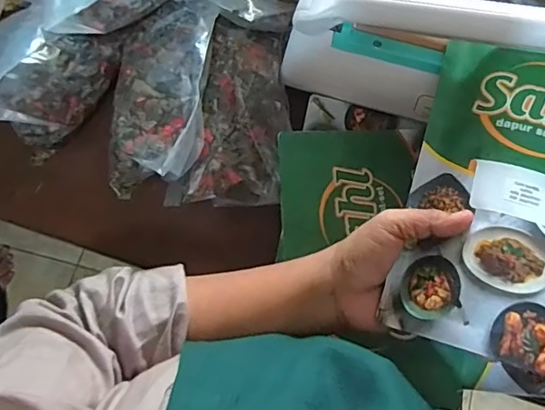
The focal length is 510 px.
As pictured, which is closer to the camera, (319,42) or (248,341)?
(248,341)

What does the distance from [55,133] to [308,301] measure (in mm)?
269

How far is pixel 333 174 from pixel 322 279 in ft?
0.379

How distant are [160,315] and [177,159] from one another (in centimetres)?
11.8

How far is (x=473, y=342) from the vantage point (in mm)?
313

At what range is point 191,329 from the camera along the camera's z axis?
14.43 inches

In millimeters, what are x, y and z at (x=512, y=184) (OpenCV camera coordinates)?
(161, -13, 323)

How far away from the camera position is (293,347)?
1.125 ft

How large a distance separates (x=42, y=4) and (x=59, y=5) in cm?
3.3

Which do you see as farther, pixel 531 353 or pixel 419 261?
pixel 419 261

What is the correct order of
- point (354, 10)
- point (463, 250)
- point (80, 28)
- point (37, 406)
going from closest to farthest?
point (37, 406) < point (463, 250) < point (354, 10) < point (80, 28)

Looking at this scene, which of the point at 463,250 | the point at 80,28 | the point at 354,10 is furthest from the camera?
the point at 80,28

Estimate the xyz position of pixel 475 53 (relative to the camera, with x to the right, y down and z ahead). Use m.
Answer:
(0.156, -0.116, 0.363)

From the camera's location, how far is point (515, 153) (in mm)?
330

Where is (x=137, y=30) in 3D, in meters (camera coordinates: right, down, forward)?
(-0.121, -0.159, 0.466)

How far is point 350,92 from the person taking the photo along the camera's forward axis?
0.455 m

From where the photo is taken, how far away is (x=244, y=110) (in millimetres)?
438

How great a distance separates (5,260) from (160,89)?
3.236 ft

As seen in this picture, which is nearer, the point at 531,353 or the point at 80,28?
the point at 531,353

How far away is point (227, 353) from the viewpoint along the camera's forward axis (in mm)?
339

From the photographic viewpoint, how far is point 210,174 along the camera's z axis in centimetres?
43.8

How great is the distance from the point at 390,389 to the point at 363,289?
6.4 cm

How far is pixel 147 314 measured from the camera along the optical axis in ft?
1.206
